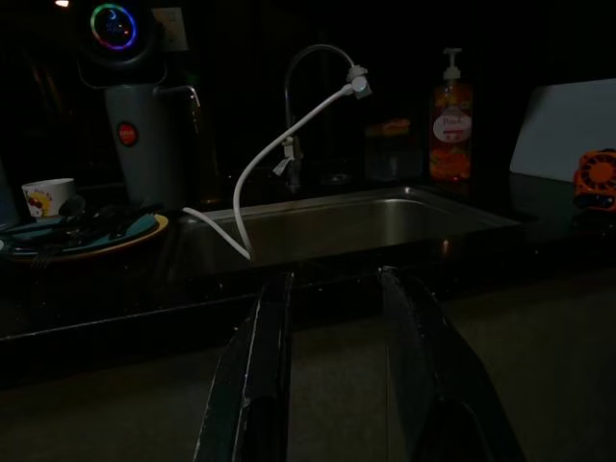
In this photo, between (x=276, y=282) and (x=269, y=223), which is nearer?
(x=276, y=282)

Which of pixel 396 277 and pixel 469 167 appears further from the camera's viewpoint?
pixel 469 167

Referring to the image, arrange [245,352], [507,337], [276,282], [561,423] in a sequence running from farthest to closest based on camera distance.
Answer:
[561,423] → [507,337] → [276,282] → [245,352]

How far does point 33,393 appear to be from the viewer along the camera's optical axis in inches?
15.39

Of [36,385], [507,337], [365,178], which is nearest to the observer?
[36,385]

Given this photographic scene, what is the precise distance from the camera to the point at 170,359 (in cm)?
41.8

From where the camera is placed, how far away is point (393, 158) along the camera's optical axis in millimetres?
936

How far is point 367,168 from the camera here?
97.0 cm

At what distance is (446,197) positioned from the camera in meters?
0.799

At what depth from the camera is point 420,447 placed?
69 millimetres

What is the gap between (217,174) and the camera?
85.2 cm

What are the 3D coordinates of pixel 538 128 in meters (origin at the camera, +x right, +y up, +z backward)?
(0.509, 0.204, -0.860)

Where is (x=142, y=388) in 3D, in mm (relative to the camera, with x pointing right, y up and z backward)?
(-181, -183, -420)

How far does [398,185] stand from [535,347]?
1.563 feet

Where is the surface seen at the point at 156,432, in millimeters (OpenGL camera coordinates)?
(-174, -242, -439)

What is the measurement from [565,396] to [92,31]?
3.246 ft

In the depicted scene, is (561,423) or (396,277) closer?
(396,277)

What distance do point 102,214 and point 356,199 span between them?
52.4cm

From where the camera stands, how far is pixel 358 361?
1.588 feet

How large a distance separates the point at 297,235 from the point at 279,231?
0.044m

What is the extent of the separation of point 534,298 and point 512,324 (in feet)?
0.152

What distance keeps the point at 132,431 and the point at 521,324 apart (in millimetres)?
513

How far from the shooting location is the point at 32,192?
71.3cm
